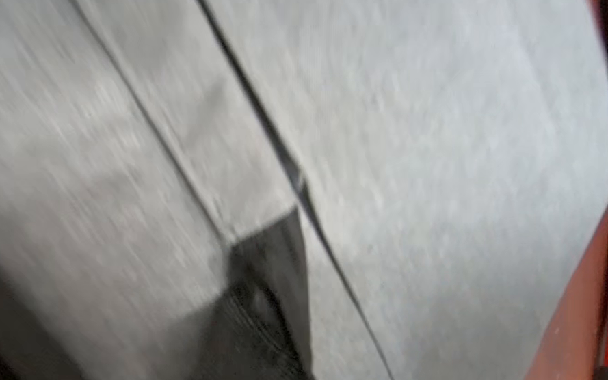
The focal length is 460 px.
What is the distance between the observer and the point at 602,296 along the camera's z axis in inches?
15.96

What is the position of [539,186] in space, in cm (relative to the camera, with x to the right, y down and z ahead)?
(12.0, 0.0, 29.2)

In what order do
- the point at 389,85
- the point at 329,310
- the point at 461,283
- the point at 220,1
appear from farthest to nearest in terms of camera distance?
the point at 461,283 → the point at 389,85 → the point at 329,310 → the point at 220,1

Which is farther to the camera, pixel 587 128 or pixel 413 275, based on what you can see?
pixel 587 128

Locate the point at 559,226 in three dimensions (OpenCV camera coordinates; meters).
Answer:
(0.142, 0.022, 0.319)

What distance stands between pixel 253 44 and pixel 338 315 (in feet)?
0.276

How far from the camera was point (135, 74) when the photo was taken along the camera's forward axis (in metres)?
0.101

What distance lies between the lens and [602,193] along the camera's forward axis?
0.375 m

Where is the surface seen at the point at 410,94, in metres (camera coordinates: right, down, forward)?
(0.034, -0.031, 0.183)

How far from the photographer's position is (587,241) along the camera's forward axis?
14.12 inches

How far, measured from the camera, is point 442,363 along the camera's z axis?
21.1 centimetres

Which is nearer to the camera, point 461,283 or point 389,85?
point 389,85

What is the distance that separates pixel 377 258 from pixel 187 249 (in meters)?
0.078

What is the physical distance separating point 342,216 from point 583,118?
251mm

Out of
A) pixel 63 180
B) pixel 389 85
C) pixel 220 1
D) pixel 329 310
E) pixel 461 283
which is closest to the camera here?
pixel 63 180

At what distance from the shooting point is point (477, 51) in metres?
0.221

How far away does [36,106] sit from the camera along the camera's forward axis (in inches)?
3.50

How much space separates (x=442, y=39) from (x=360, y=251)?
3.41 inches

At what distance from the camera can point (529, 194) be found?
10.99 inches

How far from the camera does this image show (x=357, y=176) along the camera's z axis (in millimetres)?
161

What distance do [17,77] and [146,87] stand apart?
2.9 centimetres

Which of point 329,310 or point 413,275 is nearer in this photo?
point 329,310

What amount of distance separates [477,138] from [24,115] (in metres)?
0.185
